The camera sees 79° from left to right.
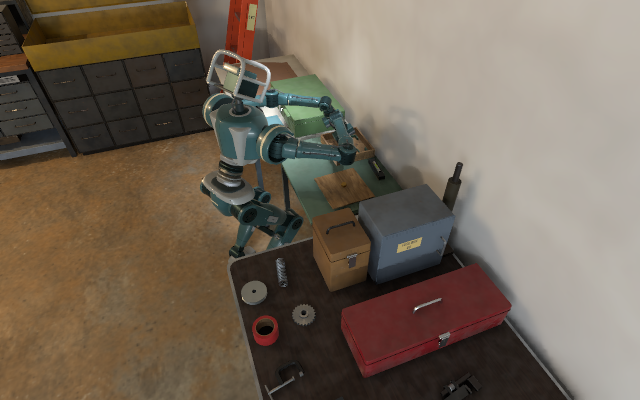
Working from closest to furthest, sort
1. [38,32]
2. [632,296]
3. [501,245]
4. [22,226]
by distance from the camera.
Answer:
1. [632,296]
2. [501,245]
3. [22,226]
4. [38,32]

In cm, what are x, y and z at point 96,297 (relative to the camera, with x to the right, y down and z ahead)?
(-136.5, 59.5, 238.4)

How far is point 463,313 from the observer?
1330mm

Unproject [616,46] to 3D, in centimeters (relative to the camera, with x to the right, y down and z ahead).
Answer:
(66.4, -34.4, 87.4)

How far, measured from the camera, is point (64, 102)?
10.106 feet

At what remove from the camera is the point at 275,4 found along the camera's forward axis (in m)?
3.441

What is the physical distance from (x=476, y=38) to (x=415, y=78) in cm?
40.3

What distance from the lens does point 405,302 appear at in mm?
1363

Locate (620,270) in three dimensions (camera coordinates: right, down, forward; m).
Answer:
(0.768, 0.180, 0.998)

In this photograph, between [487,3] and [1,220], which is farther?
[1,220]

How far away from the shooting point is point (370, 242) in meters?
1.420

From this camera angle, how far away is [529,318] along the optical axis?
136.2 cm

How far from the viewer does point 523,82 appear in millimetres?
1138

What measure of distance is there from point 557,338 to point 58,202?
3310 mm

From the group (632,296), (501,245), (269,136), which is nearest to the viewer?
(632,296)

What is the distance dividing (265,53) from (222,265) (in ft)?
8.256

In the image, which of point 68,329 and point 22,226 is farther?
point 22,226

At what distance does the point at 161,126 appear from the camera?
349.3 cm

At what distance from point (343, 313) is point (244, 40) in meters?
2.673

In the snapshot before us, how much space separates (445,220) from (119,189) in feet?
8.732

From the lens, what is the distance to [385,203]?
1485mm

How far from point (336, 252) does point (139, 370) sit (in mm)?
1406

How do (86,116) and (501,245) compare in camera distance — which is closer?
(501,245)
